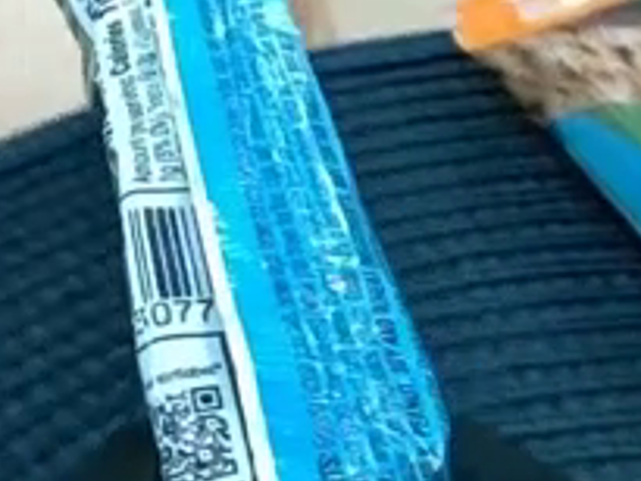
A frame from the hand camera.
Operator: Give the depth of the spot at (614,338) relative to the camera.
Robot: 138 millimeters.
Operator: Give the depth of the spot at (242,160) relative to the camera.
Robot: 114 millimeters.
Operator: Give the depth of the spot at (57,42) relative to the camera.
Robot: 188 millimeters.
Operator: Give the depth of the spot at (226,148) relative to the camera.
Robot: 115 millimeters.
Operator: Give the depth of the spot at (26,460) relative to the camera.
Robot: 125 millimeters.
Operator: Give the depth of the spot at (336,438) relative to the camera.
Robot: 95 millimeters.
